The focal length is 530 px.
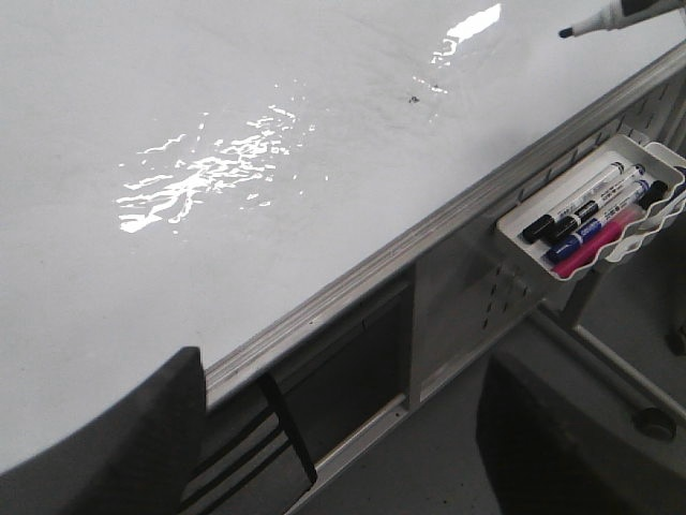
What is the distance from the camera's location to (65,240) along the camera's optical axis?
0.825 feet

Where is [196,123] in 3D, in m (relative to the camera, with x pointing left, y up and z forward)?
(0.077, 0.058, 0.276)

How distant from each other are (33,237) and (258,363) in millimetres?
129

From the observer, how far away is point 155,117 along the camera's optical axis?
0.875ft

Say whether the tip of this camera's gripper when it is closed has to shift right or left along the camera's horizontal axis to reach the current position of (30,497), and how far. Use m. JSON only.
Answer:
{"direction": "left", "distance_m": 0.036}

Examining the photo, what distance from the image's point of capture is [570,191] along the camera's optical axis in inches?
21.47

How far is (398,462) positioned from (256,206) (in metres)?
0.911

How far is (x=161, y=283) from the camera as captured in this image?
27.3 cm

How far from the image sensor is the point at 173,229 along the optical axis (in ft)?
0.900

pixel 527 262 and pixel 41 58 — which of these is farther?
pixel 527 262

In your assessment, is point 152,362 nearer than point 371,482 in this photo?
Yes

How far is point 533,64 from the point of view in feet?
1.211

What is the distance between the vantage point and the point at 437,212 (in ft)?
1.137

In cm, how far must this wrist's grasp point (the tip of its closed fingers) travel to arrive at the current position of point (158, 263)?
18.3

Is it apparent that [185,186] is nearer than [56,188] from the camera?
No

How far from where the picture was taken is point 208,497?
44.3 cm

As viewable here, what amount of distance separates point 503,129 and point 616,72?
117 millimetres

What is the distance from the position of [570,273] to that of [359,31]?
0.310 m

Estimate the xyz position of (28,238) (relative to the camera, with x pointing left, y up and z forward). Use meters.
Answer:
(0.144, -0.001, 0.244)

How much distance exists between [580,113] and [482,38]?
101 mm

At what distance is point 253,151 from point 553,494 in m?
0.240

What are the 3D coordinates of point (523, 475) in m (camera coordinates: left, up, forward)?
(-0.031, -0.041, 0.092)

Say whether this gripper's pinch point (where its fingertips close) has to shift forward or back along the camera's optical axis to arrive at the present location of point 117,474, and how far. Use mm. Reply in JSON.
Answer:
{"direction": "back", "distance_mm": 45}

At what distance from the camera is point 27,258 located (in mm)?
244

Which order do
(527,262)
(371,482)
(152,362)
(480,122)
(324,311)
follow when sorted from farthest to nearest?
(371,482)
(527,262)
(480,122)
(324,311)
(152,362)

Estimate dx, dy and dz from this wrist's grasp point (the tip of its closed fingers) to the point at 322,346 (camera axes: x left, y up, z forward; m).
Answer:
(0.017, -0.057, 0.314)

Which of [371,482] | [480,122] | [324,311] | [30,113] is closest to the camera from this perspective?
[30,113]
